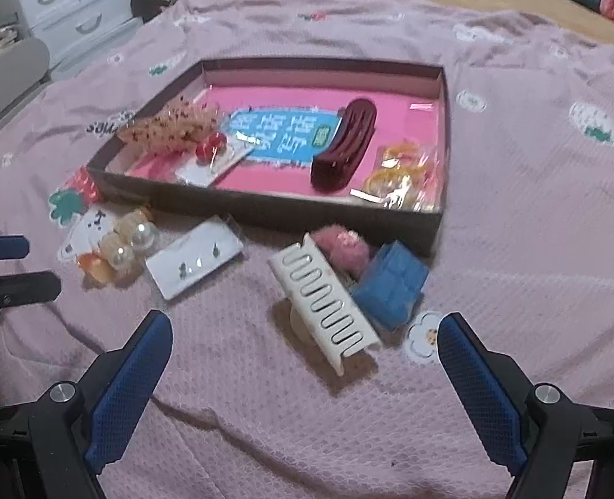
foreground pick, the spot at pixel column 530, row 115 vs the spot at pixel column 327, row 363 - the spot at pixel column 327, row 363
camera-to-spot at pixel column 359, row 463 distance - 15.6 centimeters
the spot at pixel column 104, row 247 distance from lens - 24.3 centimeters
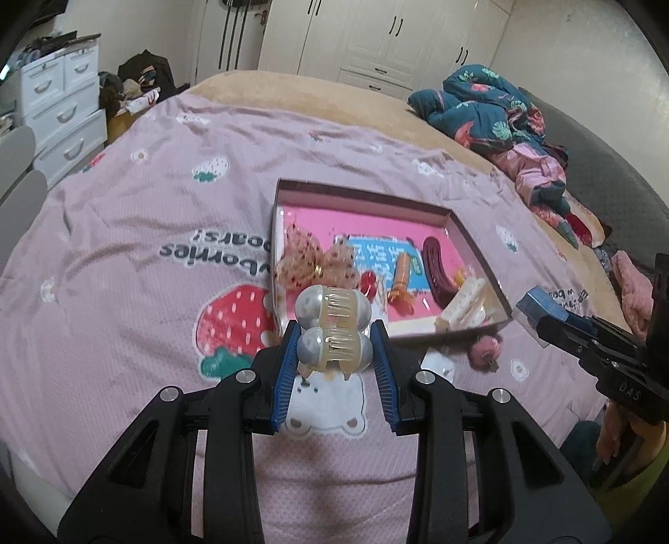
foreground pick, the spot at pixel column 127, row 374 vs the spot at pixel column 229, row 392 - the spot at pixel column 229, row 392
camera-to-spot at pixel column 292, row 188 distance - 34.1 centimeters
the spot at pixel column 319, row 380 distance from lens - 20.7 centimeters
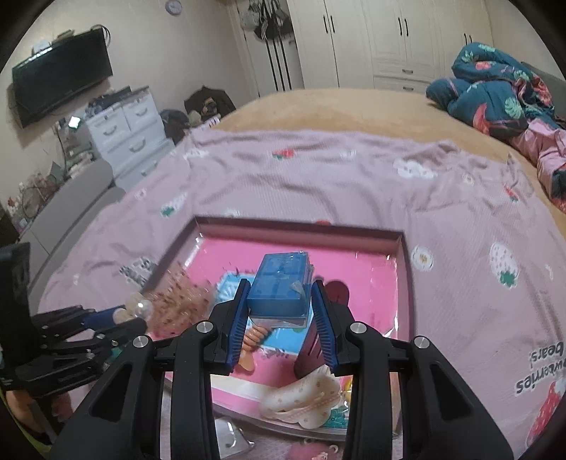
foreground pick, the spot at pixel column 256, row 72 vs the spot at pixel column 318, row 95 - the spot at pixel column 318, row 95
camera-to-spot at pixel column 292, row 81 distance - 255.7 centimeters
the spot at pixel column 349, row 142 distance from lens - 46.7 centimeters
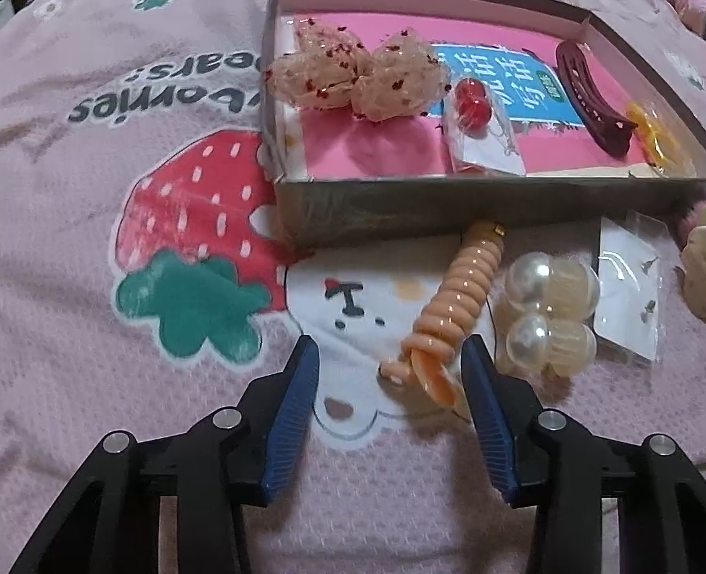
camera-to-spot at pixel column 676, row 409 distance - 12.3 centimeters
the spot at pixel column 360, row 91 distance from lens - 15.4 centimeters
